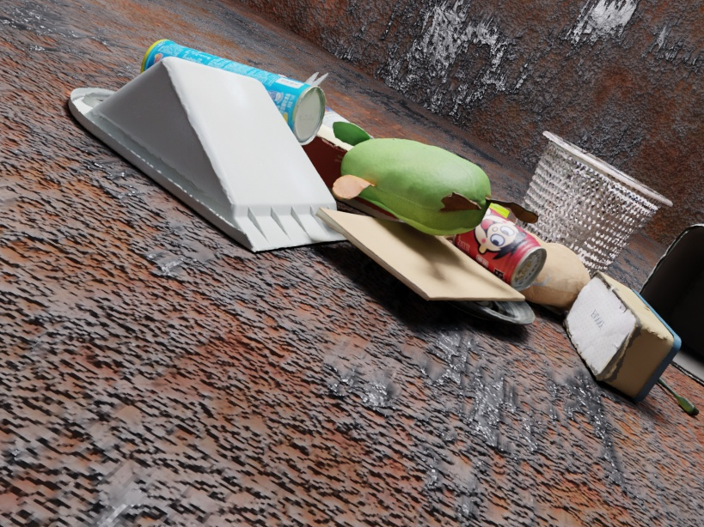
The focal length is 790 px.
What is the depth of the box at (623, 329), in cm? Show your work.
Edges: (573, 301), (663, 372)
True size parallel to the image plane ≈ 12.9 cm
Apparent size = √((663 - 573)² + (372 - 301)²) = 115 px
Depth = focal length × true size / apparent size = 790 × 12.9 / 115 = 88.6 cm
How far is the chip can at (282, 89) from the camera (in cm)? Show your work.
Edges: (157, 40), (324, 117)
True size parallel to the image plane ≈ 21.3 cm
Apparent size = √((324 - 157)² + (117 - 40)²) = 184 px
Depth = focal length × true size / apparent size = 790 × 21.3 / 184 = 91.5 cm
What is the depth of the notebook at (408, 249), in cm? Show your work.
Edges: (317, 213), (523, 300)
True size parallel to the image plane ≈ 22.7 cm
Apparent size = √((523 - 317)² + (300 - 213)²) = 224 px
Depth = focal length × true size / apparent size = 790 × 22.7 / 224 = 80.1 cm
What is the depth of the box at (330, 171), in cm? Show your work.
Edges: (323, 125), (385, 219)
True size parallel to the image plane ≈ 14.0 cm
Apparent size = √((385 - 323)² + (219 - 125)²) = 113 px
Depth = focal length × true size / apparent size = 790 × 14.0 / 113 = 97.9 cm
